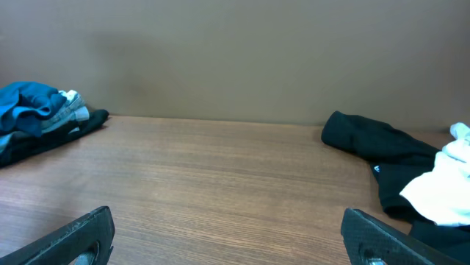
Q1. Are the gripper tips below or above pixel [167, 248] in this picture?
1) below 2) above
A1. 2)

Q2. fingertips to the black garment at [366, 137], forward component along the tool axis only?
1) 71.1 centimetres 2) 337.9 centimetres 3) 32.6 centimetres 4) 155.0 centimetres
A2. 3)

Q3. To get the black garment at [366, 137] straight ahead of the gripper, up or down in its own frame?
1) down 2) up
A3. 1)

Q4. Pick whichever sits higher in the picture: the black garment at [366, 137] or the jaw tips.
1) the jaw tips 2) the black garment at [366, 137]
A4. 2)

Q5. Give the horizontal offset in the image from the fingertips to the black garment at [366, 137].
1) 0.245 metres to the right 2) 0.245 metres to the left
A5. 1)

